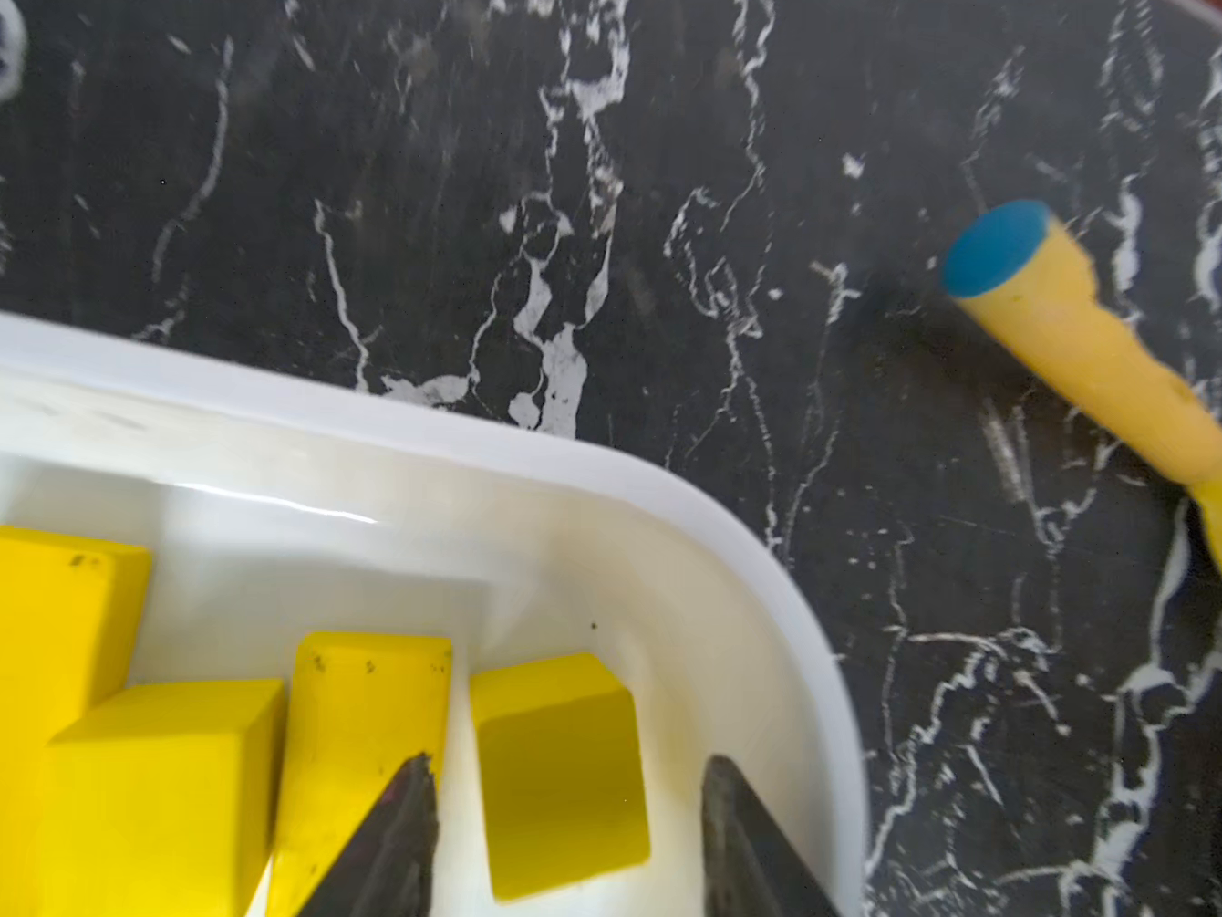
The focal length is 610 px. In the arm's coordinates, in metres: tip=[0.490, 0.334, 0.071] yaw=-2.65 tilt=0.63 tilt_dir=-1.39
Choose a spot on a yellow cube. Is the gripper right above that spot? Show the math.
Yellow cube: pixel (554, 777)
Spot straight below the gripper: (557, 756)
Gap right in the picture ~ -0.001 m
Gap up in the picture ~ -0.003 m
Picture right, in the arm's axes = (cos(yaw), sin(yaw)) = (cos(-2.65), sin(-2.65)) = (-0.882, -0.472)
Picture up, in the arm's axes = (-sin(yaw), cos(yaw)) = (0.472, -0.882)
Move = gap right * picture right + gap up * picture up = -0.001 * (-0.882, -0.472) + (-0.003) * (0.472, -0.882) = (-0.001, 0.003) m
Target = tip + move = (0.490, 0.334) + (-0.001, 0.003) = (0.489, 0.337) m
Distance to move = sqrt((-0.001)**2 + 0.003**2) = 0.003 m
Lined up (within 0.02 m)? 0.003 < 0.02, so yes
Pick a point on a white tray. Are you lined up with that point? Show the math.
White tray: pixel (745, 549)
Spot straight below the gripper: (557, 756)
Gap right in the picture ~ 0.021 m
Gap up in the picture ~ 0.035 m
Picture right, in the arm's axes = (cos(yaw), sin(yaw)) = (cos(-2.65), sin(-2.65)) = (-0.882, -0.472)
Picture up, in the arm's axes = (-sin(yaw), cos(yaw)) = (0.472, -0.882)
Move = gap right * picture right + gap up * picture up = 0.021 * (-0.882, -0.472) + 0.035 * (0.472, -0.882) = (-0.002, -0.041) m
Target = tip + move = (0.490, 0.334) + (-0.002, -0.041) = (0.488, 0.293) m
Distance to move = sqrt((-0.002)**2 + (-0.041)**2) = 0.041 m
Lined up (within 0.02 m)? 0.041 >= 0.02, so no
